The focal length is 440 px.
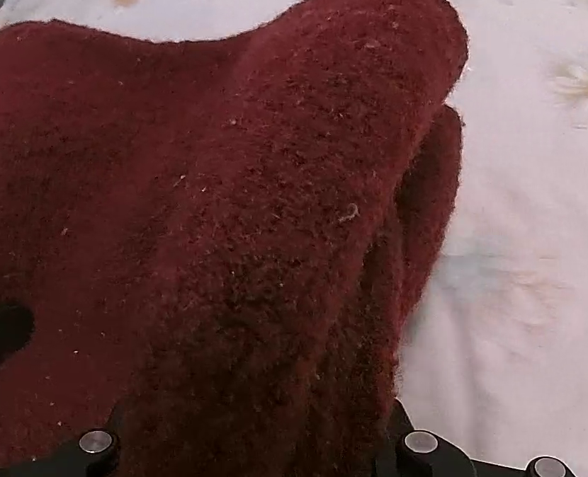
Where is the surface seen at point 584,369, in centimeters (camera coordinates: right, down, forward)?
(14.5, 6.4, 17.5)

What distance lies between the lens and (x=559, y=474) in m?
0.063

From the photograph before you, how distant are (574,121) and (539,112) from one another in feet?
0.079

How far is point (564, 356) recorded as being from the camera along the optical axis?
0.182m

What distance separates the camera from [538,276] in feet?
0.668

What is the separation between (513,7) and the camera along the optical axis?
28.7 cm

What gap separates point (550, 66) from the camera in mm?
251

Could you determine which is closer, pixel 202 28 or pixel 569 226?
pixel 569 226

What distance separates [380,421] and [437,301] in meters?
0.147

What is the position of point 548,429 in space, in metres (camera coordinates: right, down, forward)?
(0.124, 0.091, 0.171)

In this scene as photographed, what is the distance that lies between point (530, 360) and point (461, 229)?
0.264 feet

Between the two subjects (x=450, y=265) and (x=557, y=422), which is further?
(x=450, y=265)

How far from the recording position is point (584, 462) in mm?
156

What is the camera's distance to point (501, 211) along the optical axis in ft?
0.737

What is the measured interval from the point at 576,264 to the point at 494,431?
9.6cm

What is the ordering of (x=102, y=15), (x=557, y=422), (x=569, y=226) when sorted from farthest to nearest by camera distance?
1. (x=102, y=15)
2. (x=569, y=226)
3. (x=557, y=422)

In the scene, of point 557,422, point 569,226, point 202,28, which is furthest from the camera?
point 202,28

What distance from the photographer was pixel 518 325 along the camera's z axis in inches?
7.80

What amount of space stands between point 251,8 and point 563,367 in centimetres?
40.0

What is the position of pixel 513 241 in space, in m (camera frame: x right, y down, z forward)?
(0.119, 0.001, 0.216)

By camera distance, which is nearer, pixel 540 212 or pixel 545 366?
pixel 545 366

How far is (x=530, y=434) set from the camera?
17.3cm

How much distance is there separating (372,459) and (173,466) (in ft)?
0.125
